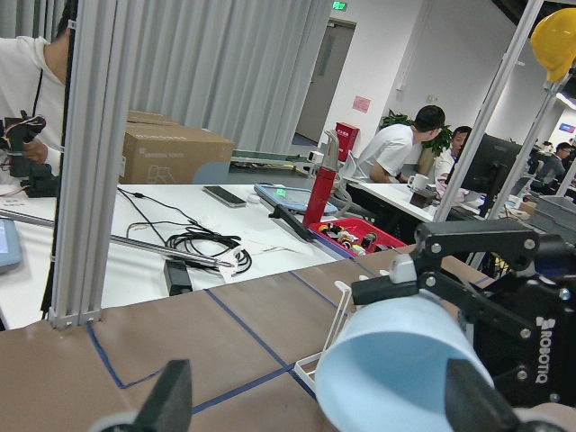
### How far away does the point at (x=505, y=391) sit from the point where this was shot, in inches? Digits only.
9.6

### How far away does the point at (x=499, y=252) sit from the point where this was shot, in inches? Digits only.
9.4

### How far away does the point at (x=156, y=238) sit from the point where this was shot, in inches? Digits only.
42.9

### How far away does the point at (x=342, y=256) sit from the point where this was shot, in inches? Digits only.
51.5

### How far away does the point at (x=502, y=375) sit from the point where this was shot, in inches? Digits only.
9.6

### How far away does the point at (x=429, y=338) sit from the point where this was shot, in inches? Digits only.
8.2

